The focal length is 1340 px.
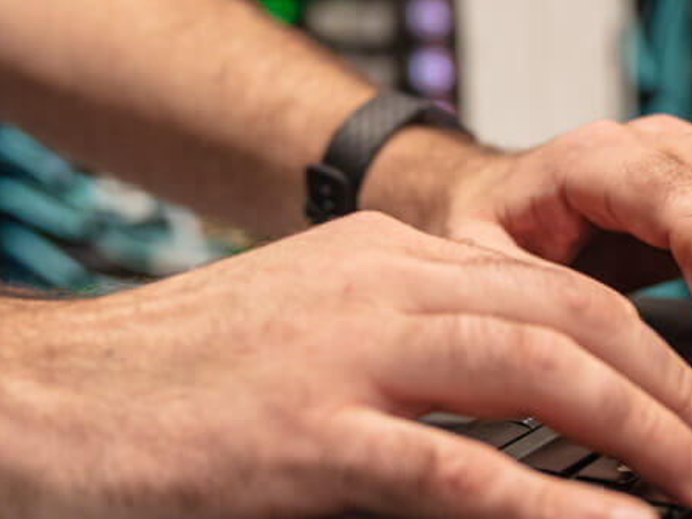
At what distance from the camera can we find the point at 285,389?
43cm

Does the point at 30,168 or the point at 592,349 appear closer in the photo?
the point at 592,349

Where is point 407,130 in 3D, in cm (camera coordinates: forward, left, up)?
(80, -4, 8)

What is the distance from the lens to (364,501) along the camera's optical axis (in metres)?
0.42

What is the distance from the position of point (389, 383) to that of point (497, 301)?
5 cm

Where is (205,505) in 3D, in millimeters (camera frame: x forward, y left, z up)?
(423, 44, -77)

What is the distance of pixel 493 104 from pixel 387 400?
90cm

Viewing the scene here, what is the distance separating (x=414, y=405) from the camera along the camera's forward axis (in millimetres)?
441

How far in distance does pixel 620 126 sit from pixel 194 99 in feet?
1.01

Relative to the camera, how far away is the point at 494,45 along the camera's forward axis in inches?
50.7

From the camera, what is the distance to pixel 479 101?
1.31 metres

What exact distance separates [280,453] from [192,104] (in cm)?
47

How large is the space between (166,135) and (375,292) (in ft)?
1.47

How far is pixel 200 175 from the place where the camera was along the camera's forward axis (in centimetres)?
87

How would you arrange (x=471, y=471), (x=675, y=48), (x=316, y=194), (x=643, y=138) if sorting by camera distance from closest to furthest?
(x=471, y=471)
(x=643, y=138)
(x=316, y=194)
(x=675, y=48)

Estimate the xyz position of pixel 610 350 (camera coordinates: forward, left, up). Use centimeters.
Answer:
(44, -9, -3)

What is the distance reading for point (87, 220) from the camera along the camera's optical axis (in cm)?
166

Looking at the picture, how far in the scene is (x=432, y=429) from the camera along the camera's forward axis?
411mm

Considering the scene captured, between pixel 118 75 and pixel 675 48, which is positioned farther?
pixel 675 48

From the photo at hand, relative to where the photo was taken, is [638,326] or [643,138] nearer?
[638,326]

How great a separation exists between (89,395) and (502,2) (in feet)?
2.96

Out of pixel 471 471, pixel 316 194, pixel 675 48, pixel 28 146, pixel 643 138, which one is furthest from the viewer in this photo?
pixel 28 146

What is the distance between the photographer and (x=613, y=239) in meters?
0.67
